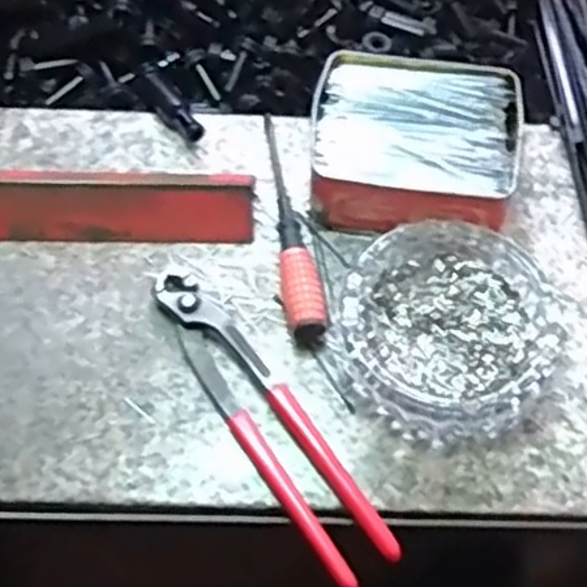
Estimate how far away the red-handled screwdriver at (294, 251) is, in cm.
51.3
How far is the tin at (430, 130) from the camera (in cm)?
52.6
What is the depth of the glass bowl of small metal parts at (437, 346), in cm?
48.6
